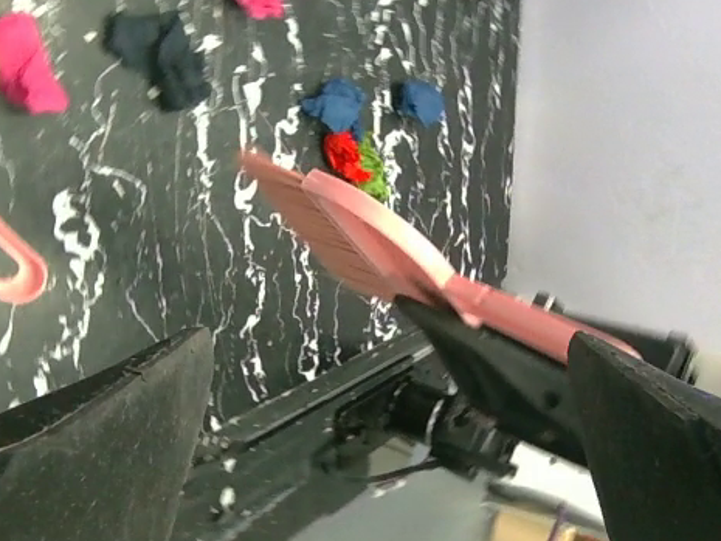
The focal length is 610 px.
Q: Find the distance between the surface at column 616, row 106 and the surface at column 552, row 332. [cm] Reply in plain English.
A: A straight line from the surface at column 616, row 106 to the surface at column 552, row 332 would be 55.2 cm long.
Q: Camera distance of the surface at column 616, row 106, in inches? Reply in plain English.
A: From the lens, the surface at column 616, row 106 is about 27.7 in away.
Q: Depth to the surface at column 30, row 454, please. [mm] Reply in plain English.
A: From where the picture was taken, the surface at column 30, row 454 is about 78 mm away.
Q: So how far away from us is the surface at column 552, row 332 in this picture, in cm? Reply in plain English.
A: The camera is separated from the surface at column 552, row 332 by 24.9 cm.
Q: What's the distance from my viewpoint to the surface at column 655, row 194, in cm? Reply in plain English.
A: The surface at column 655, row 194 appears at a camera distance of 70.0 cm.
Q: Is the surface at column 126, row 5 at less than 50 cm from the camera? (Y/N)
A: Y
